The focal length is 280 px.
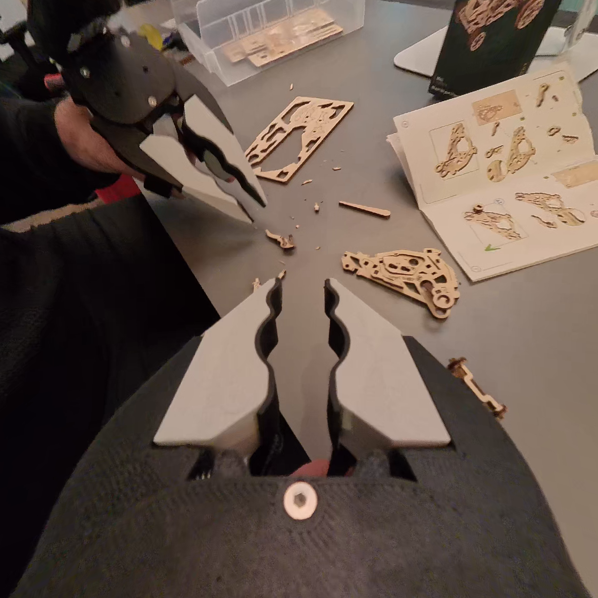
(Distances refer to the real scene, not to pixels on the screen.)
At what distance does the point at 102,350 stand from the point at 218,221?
0.166 m

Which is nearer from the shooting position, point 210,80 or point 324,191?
point 324,191

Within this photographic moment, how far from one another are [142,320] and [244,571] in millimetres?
288

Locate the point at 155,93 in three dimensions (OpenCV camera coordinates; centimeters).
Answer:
(-11.2, -15.9, 22.5)

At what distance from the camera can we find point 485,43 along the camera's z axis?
27.9cm

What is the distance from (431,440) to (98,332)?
290 mm

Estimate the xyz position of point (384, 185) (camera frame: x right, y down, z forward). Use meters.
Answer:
(0.088, -0.114, 0.287)

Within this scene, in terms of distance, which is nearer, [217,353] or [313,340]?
[217,353]

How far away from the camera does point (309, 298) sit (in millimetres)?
234

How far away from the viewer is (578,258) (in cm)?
20.5

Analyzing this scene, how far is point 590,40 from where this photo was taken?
1.120 ft

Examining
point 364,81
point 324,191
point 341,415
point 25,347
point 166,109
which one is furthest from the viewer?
point 364,81

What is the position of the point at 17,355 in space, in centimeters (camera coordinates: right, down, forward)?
(-16.9, 3.4, 17.0)

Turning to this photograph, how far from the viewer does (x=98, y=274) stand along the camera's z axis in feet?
1.014

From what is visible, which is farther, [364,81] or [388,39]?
[388,39]

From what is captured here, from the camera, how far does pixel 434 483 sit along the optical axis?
54 millimetres

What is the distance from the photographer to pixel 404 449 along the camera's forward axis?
6.1 centimetres

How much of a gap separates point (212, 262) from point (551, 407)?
11.03 inches

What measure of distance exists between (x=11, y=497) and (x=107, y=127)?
9.75 inches

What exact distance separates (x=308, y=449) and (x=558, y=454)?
140 mm

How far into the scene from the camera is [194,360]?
0.275 feet

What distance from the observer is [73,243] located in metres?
0.344

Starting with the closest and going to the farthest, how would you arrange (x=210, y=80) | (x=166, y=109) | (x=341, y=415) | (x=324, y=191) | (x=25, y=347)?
(x=341, y=415)
(x=25, y=347)
(x=166, y=109)
(x=324, y=191)
(x=210, y=80)
